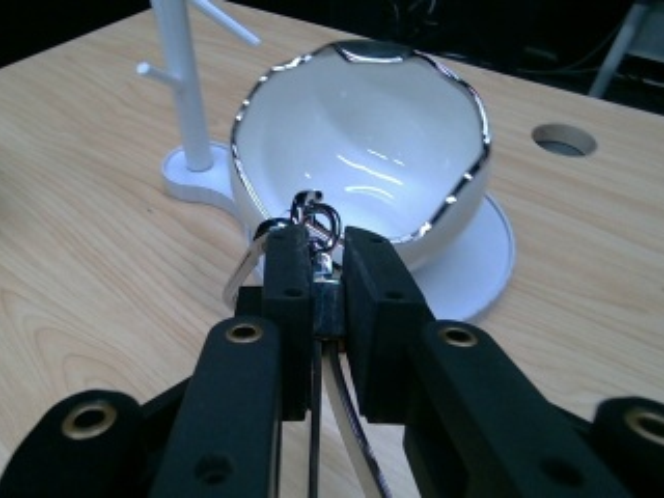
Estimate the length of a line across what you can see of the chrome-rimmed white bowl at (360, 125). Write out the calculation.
Physical size ≈ 13.2 cm
Edges: (235, 117), (487, 176)
Apparent size = √((487 − 235)² + (176 − 117)²) = 259 px
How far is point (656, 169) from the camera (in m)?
0.341
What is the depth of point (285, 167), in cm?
29.3
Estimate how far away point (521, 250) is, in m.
0.291
